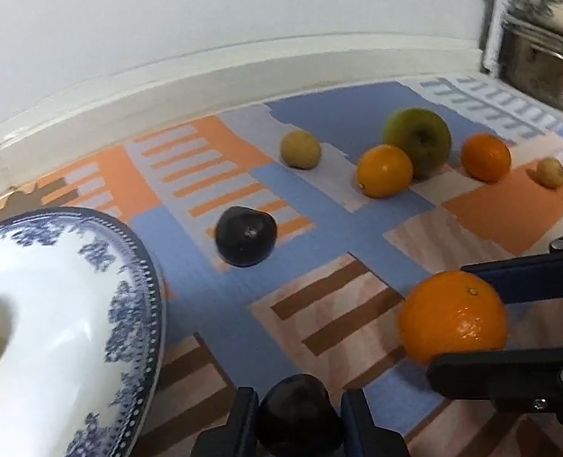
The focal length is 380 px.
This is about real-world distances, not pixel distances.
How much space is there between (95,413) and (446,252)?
0.607ft

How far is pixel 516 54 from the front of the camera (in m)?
0.496

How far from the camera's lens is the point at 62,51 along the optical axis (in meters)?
0.255

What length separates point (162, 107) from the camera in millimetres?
327

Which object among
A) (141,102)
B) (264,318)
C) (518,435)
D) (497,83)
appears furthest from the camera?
(497,83)

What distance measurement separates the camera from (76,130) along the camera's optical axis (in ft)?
0.943

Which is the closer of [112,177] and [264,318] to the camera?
[264,318]

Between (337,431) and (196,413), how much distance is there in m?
0.054

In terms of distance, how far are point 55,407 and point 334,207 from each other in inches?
7.07

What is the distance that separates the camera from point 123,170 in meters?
0.269

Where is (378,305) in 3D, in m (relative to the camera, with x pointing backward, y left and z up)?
(-0.163, -0.043, -0.034)

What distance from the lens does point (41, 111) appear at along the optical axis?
26.9cm

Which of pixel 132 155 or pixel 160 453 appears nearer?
pixel 160 453

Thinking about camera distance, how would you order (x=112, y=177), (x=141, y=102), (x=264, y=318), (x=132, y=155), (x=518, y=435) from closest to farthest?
(x=518, y=435), (x=264, y=318), (x=112, y=177), (x=132, y=155), (x=141, y=102)

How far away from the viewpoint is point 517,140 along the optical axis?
1.087ft

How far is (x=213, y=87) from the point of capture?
13.62 inches

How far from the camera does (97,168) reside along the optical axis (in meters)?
0.272

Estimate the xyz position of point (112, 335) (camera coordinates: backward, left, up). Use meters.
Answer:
(-0.143, 0.072, -0.042)

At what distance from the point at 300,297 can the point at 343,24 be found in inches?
14.65

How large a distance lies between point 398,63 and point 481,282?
0.436 m

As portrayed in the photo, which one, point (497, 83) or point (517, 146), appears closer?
point (517, 146)

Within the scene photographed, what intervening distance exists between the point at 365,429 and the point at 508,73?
670mm

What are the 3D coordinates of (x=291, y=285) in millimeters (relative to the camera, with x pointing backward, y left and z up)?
(-174, -5, -26)
